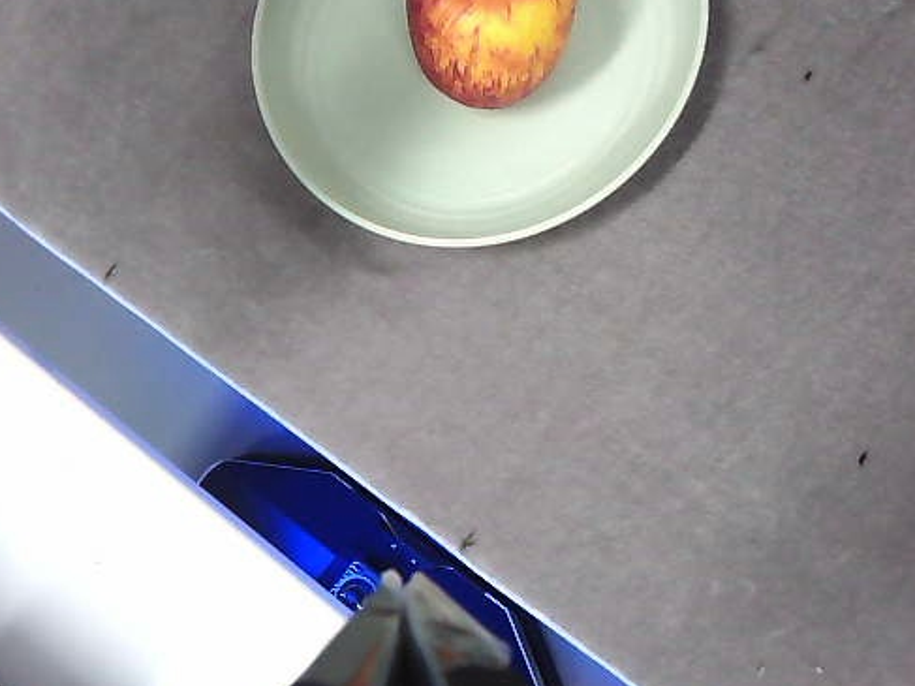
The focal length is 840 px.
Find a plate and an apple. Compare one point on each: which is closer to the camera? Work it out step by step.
Plate: pixel (429, 160), depth ≈ 39.3 cm
Apple: pixel (493, 40), depth ≈ 33.0 cm
Compare the depths: 33.0 < 39.3
Answer: apple
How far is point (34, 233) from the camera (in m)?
0.429
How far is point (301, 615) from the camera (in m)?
0.374
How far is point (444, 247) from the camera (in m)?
0.389
